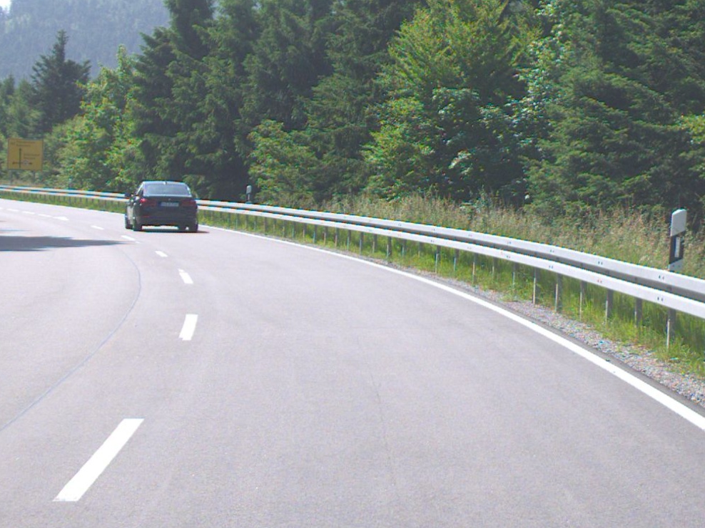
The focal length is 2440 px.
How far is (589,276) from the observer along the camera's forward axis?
1121 inches

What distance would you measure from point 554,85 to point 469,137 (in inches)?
439

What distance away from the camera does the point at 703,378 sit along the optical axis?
19.6 meters

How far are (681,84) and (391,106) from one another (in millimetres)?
16468

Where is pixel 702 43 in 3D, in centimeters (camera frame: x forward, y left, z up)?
(5096, -733, 460)

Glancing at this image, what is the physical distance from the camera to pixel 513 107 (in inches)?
2670

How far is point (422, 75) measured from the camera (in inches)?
2838

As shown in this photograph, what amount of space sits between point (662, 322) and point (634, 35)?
32686mm

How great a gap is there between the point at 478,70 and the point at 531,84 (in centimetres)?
224

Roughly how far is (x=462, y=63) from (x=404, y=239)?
21.8 m

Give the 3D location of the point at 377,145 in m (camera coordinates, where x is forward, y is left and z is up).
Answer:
(78.37, -0.82, 3.77)

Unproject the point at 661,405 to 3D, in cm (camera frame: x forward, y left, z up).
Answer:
(1699, -215, -98)

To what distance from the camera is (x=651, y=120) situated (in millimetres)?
51873

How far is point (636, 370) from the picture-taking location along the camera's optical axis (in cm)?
1990

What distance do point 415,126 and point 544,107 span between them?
693 centimetres

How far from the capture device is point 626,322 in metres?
25.5

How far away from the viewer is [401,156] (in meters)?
72.4

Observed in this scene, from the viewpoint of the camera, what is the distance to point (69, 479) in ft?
41.2
